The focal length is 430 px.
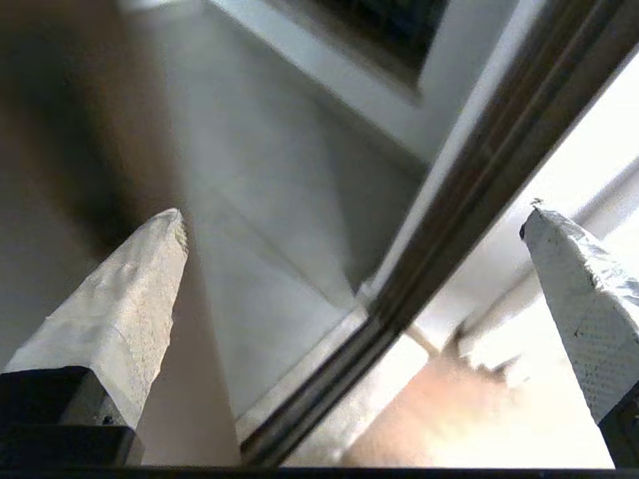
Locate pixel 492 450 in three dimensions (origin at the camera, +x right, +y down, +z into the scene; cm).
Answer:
(43.0, 52.4, 106.7)

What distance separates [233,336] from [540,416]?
0.839 metres

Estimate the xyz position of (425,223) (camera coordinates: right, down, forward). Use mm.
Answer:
(212, -33, 873)

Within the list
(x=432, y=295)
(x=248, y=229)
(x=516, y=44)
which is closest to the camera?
(x=516, y=44)

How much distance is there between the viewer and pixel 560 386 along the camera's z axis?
1158 mm

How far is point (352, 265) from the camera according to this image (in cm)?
137.8

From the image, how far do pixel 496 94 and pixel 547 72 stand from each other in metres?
0.070

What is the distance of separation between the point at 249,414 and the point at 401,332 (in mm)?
447

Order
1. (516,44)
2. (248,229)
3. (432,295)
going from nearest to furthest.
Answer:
(516,44)
(432,295)
(248,229)

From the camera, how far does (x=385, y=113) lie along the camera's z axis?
150.9cm

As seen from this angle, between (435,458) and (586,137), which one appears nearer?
(586,137)

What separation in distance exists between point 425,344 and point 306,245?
1.581 ft

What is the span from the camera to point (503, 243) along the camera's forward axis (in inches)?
32.15

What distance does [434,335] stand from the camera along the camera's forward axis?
1162 mm

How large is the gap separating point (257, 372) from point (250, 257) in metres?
0.355

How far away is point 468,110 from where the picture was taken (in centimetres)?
64.0

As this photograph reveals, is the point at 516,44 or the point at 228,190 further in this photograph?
the point at 228,190

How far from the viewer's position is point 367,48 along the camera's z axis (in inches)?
57.03

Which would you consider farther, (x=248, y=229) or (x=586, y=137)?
(x=248, y=229)

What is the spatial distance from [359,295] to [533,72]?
800 millimetres

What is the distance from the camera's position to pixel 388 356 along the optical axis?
1.151m

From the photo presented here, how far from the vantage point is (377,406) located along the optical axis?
3.565 feet

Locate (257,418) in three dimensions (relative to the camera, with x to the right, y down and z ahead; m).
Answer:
(-0.158, 0.452, 1.085)
